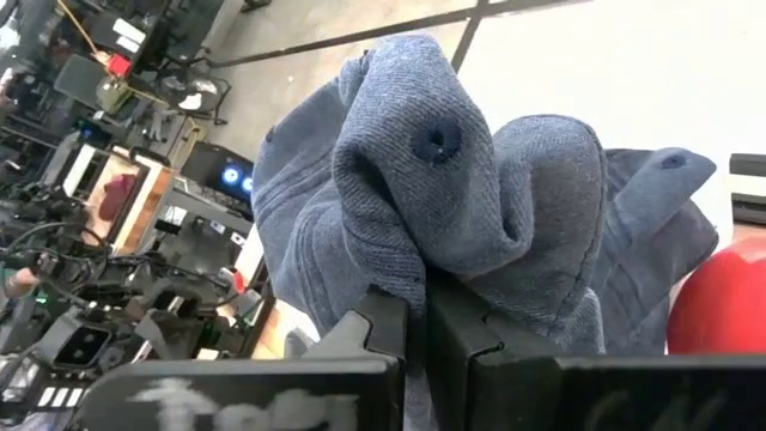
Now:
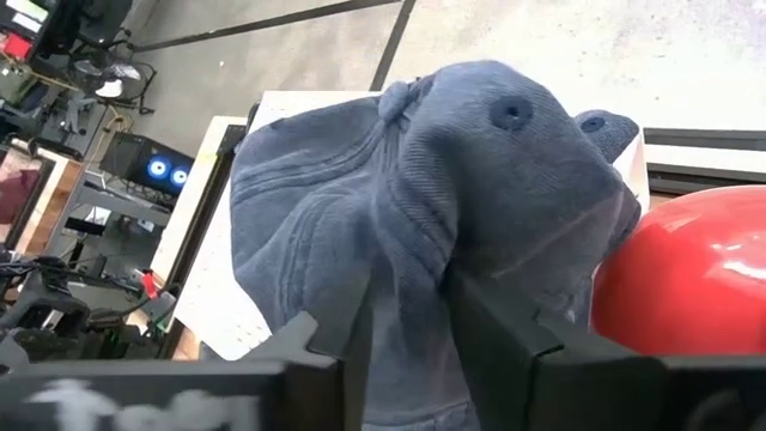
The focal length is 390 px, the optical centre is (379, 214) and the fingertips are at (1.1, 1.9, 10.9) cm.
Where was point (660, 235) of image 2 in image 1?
[736, 262]
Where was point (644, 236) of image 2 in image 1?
[718, 263]
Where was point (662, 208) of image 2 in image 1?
[748, 239]
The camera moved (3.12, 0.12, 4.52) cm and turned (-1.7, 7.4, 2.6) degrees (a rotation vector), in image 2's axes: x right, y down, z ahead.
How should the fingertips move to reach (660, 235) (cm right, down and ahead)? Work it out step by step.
Same point in image 1: (736, 262)
Lens distortion: small
Without the rotation = (736, 262) rotated by (1.7, -7.4, -2.6) degrees = (653, 233)
Shift in x = 653 - 660 = -7 px, too small to triangulate
Depth by eye: about 14.0 cm
Right of the camera = (x - centre x) * depth / focal length = (660 - 379) * 14.0 / 390 = 10.1 cm
Down from the camera = (y - centre y) * depth / focal length = (235 - 214) * 14.0 / 390 = 0.8 cm
From the fingertips = (right, down, depth) - fingertips = (10.1, 0.8, 14.0) - (1.1, 1.9, 10.9) = (9.0, -1.1, 3.1) cm
Between the fingers? no
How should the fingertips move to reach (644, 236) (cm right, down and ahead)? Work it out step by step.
Same point in image 1: (718, 263)
Lens distortion: small
Without the rotation = (718, 263) rotated by (1.7, -7.4, -2.6) degrees = (639, 234)
Shift in x = 639 - 644 = -5 px, too small to triangulate
Depth by eye: about 14.4 cm
Right of the camera = (x - centre x) * depth / focal length = (644 - 379) * 14.4 / 390 = 9.8 cm
Down from the camera = (y - centre y) * depth / focal length = (236 - 214) * 14.4 / 390 = 0.8 cm
From the fingertips = (right, down, depth) - fingertips = (9.8, 0.8, 14.4) - (1.1, 1.9, 10.9) = (8.7, -1.1, 3.5) cm
Between the fingers? no
